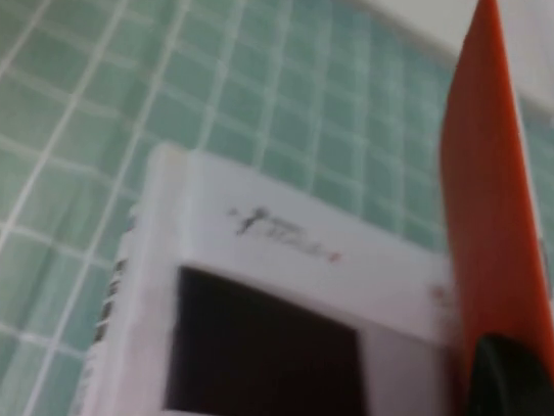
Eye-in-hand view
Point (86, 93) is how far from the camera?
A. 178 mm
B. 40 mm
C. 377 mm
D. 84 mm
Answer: C
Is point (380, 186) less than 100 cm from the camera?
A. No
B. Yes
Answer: B
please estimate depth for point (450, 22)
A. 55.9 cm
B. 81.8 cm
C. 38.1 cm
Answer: B
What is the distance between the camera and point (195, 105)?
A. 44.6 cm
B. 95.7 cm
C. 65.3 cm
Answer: A
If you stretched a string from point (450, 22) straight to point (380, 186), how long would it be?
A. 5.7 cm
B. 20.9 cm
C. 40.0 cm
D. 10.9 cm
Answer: C
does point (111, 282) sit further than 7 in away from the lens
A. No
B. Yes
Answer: B
